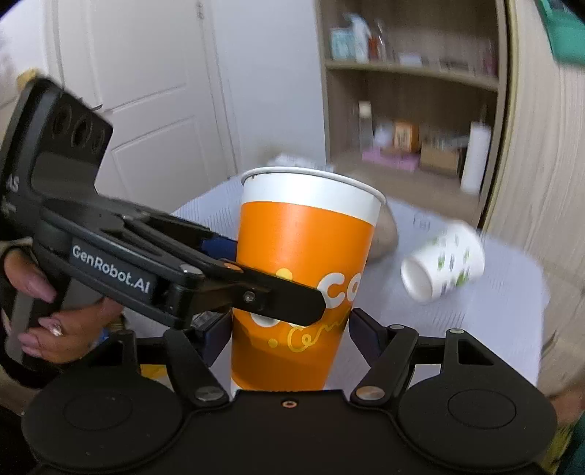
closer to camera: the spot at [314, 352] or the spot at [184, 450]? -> spot at [184, 450]
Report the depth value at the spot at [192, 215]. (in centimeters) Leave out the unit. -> 45.8
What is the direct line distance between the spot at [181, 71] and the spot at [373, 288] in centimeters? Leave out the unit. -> 141.4
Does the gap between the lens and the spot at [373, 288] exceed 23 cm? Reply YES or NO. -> YES
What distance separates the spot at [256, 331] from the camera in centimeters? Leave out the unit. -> 12.2
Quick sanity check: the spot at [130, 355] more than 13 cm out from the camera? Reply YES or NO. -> NO
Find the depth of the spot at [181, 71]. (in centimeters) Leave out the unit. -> 108.9
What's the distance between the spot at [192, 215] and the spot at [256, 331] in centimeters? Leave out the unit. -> 38.5
